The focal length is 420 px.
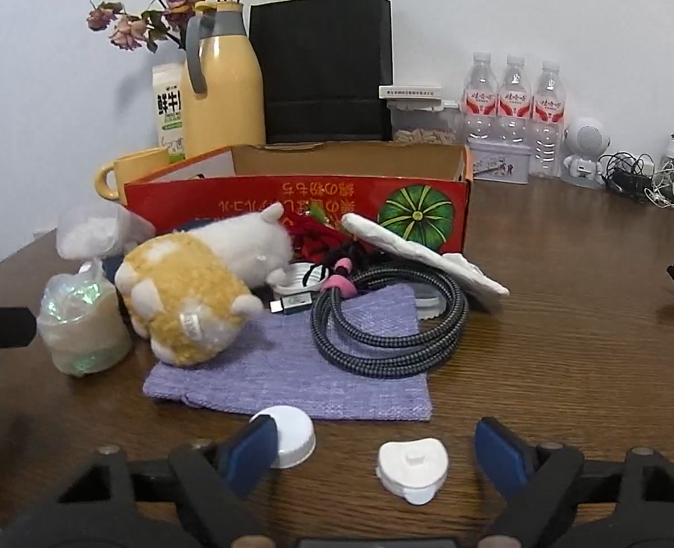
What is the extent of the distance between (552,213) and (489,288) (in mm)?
308

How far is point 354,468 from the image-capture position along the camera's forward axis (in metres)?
0.156

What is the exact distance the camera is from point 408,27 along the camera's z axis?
68.5cm

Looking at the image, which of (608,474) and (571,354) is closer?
(608,474)

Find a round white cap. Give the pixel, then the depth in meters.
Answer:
[291,434], 0.162 meters

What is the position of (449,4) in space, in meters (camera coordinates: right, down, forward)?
(0.191, -0.510, 0.644)

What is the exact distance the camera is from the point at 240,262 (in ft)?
0.826

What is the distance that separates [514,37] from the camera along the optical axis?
24.99 inches

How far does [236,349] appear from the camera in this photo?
0.223 metres

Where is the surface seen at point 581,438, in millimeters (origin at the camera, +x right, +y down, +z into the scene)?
(110, 73, 156)

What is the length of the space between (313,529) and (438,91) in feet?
2.016

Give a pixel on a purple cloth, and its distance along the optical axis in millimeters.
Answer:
(299, 369), 208 millimeters

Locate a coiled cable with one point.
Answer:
(389, 324)

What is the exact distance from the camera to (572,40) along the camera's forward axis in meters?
0.599

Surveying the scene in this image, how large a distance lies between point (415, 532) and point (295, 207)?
262mm

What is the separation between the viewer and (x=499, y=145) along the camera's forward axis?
2.004 feet

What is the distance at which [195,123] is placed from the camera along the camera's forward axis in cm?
60.4

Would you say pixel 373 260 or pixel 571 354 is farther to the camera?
pixel 373 260

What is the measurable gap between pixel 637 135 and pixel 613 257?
492 millimetres

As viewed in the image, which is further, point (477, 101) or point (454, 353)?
point (477, 101)
